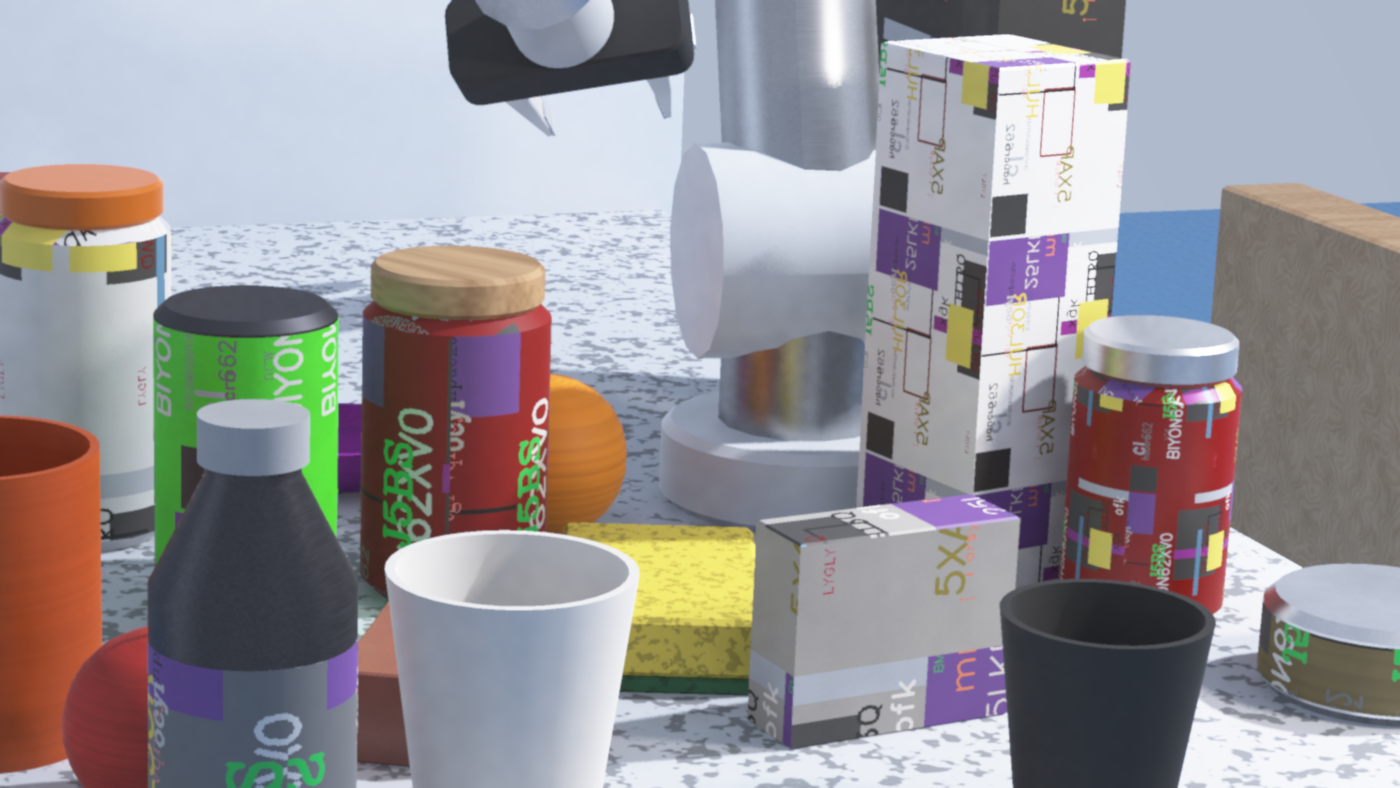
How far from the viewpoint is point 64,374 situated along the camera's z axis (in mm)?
1153

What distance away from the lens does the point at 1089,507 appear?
1.128m

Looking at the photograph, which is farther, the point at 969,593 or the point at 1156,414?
the point at 1156,414

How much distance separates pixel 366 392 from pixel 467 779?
0.267m

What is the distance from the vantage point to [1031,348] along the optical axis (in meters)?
1.146

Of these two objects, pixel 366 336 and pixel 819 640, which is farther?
pixel 366 336

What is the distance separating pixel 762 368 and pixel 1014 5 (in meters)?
0.189

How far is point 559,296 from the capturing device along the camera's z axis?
1.647 m

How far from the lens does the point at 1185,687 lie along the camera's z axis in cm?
90.1

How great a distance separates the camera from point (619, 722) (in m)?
1.020

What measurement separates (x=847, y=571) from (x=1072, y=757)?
4.82 inches

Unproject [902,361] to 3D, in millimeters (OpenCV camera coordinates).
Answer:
(80, -13, 1174)

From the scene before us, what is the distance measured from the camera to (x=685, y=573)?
1092 mm

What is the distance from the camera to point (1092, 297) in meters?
1.158

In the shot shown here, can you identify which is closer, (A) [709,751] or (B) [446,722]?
(B) [446,722]

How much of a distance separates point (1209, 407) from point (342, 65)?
32.44 inches

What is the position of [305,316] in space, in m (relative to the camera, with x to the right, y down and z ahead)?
(-0.140, -0.027, 1.056)
